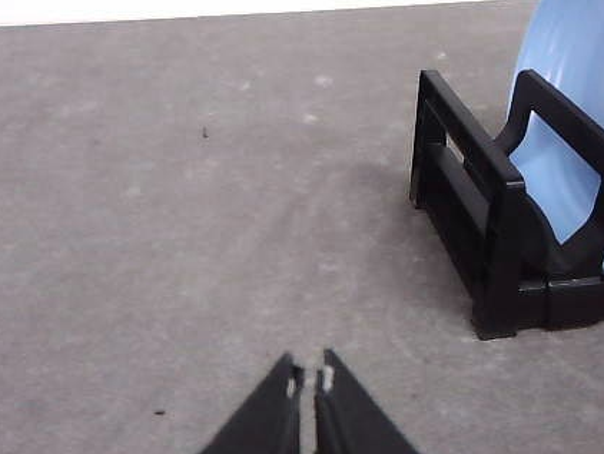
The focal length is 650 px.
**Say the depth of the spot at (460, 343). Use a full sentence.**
Along the camera's viewing axis, the spot at (460, 343) is 28.7 centimetres out.

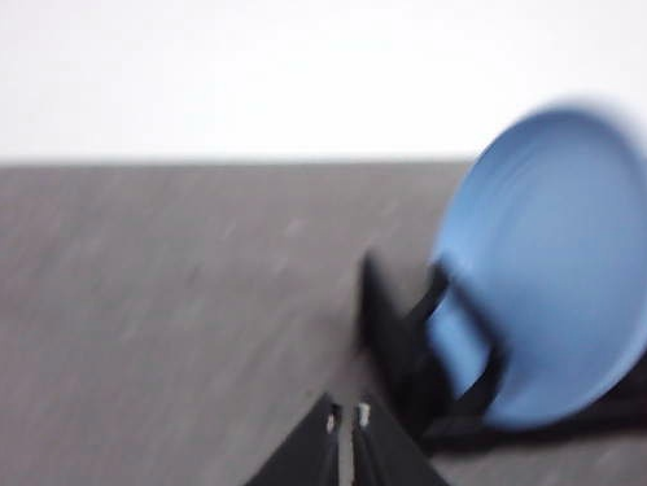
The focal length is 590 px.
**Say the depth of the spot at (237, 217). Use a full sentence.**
Along the camera's viewing axis, the spot at (237, 217) is 61.5 centimetres out.

